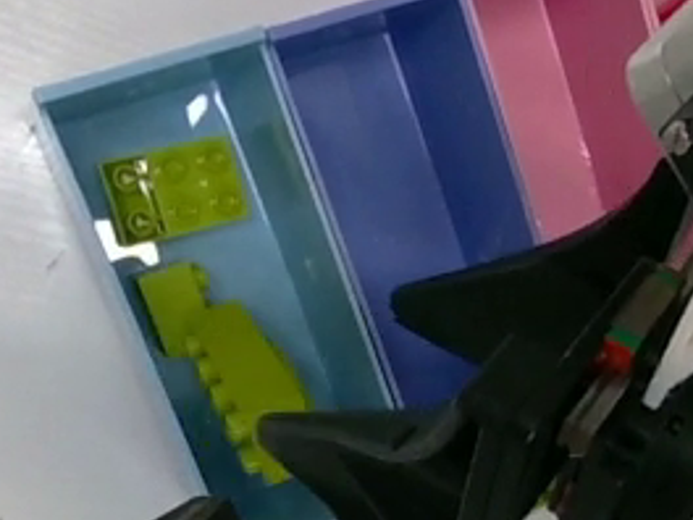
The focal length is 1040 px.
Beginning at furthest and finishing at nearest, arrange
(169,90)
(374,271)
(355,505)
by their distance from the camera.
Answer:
(374,271), (169,90), (355,505)

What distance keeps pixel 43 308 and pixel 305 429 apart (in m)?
0.17

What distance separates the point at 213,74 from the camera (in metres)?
0.40

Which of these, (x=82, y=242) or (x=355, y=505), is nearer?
(x=355, y=505)

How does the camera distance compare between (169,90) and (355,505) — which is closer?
(355,505)

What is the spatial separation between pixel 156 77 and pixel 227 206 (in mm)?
58

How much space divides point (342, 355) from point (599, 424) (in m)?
0.21

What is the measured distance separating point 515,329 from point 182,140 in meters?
0.17

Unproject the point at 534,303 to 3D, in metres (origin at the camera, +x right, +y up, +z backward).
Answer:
(0.054, -0.012, -0.292)

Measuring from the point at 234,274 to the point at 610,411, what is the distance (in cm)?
24.3

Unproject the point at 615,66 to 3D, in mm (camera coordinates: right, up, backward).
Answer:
(113, 81, -436)

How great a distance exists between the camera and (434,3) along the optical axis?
0.39m

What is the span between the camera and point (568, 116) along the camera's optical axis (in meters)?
0.47

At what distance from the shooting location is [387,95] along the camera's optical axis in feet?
1.45

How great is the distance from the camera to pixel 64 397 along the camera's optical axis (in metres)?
0.41

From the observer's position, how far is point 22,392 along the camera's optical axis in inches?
15.85

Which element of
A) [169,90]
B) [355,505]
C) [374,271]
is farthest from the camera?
[374,271]

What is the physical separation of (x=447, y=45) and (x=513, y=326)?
141mm

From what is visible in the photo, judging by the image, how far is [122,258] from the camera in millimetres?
398

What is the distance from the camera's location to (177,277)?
0.39 m

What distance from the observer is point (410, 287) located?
0.33 m

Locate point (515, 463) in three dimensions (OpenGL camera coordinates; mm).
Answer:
(33, -40, -198)
